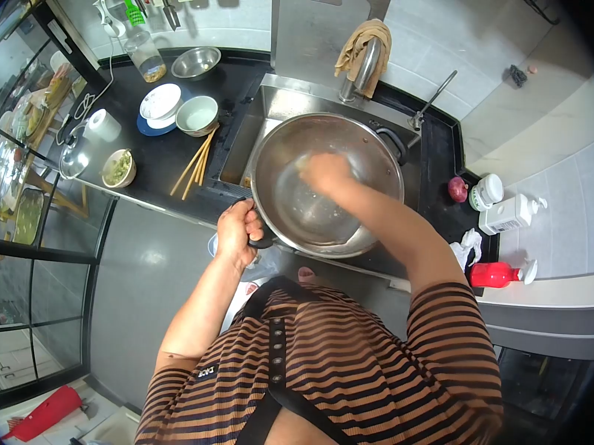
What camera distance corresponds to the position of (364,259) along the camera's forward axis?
0.562m

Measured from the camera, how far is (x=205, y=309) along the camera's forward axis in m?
0.292

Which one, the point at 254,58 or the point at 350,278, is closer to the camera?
the point at 254,58

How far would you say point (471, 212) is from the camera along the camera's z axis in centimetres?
61.5

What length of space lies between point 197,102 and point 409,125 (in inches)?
25.39

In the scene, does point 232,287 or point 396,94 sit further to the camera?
point 396,94

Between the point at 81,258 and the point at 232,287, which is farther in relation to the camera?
the point at 81,258

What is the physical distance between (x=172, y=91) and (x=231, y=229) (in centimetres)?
54.9

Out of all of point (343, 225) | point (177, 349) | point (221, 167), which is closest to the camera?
point (177, 349)

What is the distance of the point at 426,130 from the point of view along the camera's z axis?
63.4 centimetres

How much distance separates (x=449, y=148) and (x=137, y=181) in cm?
102.7

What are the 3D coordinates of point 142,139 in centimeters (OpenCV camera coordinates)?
(-47.4, -26.3, 55.9)

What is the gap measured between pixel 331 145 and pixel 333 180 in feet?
0.485

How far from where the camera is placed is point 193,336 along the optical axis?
0.913 feet

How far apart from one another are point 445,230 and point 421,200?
0.119 m

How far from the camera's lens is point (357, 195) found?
1.139 feet

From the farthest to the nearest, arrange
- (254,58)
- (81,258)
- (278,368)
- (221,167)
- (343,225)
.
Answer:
(81,258), (254,58), (221,167), (343,225), (278,368)

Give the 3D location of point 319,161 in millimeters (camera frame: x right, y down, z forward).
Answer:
(43, -112, 413)

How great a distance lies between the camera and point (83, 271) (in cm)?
105.6

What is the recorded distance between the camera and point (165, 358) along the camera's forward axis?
0.819ft

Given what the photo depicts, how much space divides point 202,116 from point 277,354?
585mm

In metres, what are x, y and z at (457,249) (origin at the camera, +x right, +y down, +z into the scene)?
(0.482, 0.077, 0.557)

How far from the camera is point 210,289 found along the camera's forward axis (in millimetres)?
298
